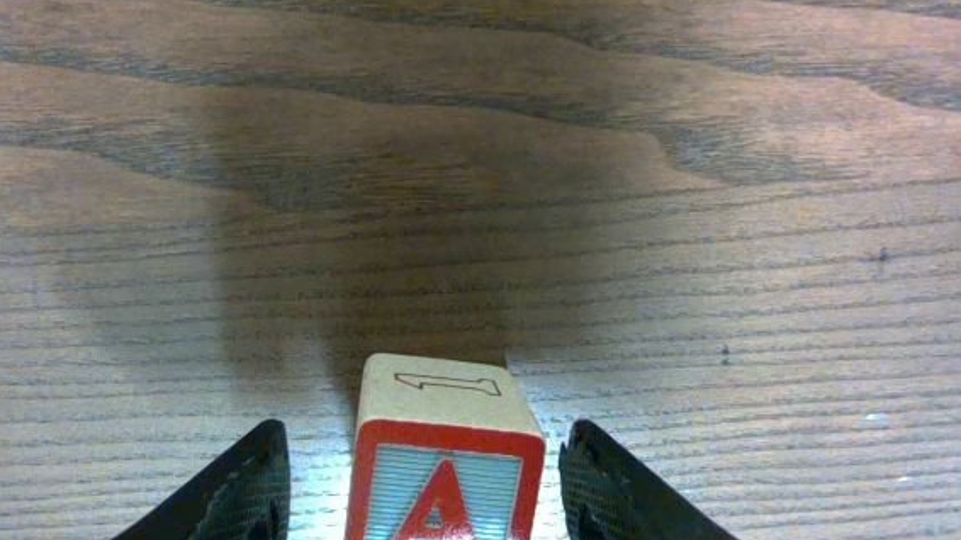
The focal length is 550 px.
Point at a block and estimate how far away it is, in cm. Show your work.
Position in the image: (449, 447)
Opposite edges: (355, 457), (539, 476)
Apparent size = sqrt((539 - 355)^2 + (476 - 457)^2) = 185 px
Physical size: about 2.9 cm
Depth = focal length * physical size / apparent size = 550 * 2.9 / 185 = 8.6 cm
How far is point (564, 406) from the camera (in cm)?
11.6
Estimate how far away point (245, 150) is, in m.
0.104
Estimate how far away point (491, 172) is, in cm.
10.8
